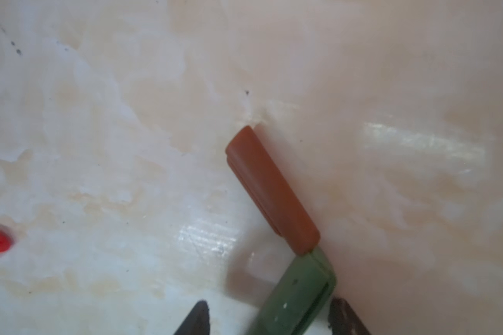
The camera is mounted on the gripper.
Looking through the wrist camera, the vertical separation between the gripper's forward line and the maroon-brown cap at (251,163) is 5.1 cm up.
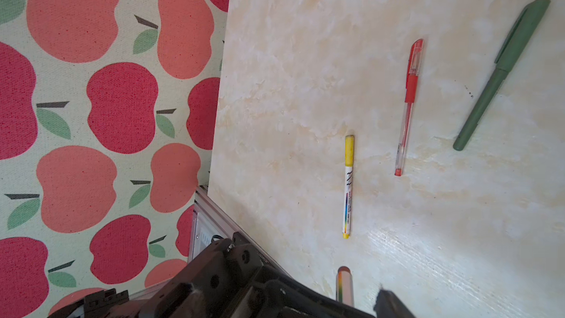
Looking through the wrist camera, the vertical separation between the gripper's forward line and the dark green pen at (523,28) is 8.3 cm up.
